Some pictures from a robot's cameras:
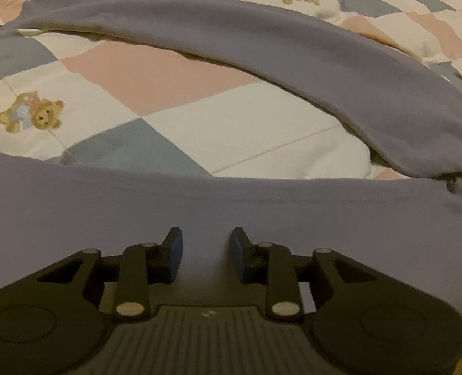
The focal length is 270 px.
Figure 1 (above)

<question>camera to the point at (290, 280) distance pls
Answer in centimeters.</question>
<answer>8.0 centimeters.</answer>
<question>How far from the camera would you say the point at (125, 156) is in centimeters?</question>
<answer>21.6 centimeters.</answer>
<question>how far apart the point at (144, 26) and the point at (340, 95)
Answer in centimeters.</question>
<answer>23.6 centimeters.</answer>
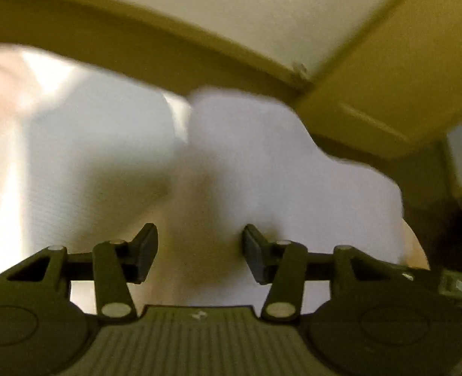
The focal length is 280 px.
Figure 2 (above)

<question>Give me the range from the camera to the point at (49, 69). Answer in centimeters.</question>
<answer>16.3 centimeters.</answer>
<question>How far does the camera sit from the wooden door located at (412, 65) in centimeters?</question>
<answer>74.0 centimeters.</answer>
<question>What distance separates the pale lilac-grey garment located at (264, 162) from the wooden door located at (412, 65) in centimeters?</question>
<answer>87.9 centimeters.</answer>
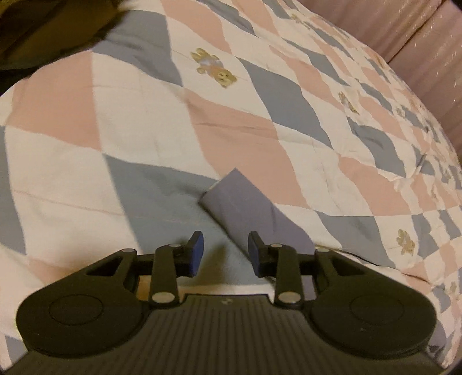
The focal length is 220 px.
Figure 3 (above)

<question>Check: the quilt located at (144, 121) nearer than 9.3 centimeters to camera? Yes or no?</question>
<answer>No.</answer>
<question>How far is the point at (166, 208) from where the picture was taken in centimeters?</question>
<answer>20.0 centimeters.</answer>
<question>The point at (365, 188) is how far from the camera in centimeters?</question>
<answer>32.3 centimeters.</answer>
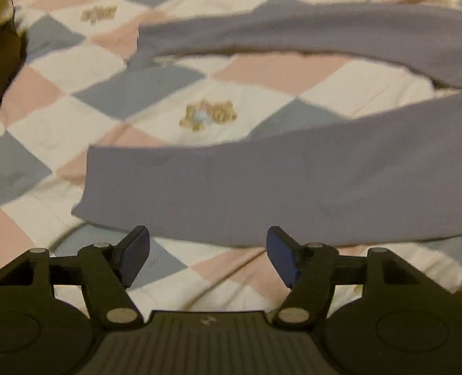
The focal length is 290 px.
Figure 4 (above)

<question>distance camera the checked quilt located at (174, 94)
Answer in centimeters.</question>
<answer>38.7 centimeters.</answer>
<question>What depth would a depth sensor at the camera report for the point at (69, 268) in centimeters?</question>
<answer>8.3 centimeters.</answer>
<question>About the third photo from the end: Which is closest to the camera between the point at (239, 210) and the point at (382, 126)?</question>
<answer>The point at (239, 210).</answer>
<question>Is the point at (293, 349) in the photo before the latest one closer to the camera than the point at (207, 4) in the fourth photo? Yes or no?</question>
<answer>Yes.</answer>
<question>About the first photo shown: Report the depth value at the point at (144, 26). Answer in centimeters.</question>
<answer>25.7 centimeters.</answer>
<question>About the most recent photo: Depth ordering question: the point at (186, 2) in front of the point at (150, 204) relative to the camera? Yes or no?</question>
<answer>No.</answer>
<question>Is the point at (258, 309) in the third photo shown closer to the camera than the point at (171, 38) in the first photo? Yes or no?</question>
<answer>Yes.</answer>
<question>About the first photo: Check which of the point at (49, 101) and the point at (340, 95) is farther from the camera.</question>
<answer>The point at (340, 95).</answer>
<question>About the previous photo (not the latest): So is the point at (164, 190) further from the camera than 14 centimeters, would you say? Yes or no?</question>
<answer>Yes.</answer>
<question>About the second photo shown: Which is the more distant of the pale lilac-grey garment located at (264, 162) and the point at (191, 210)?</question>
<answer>The pale lilac-grey garment located at (264, 162).</answer>
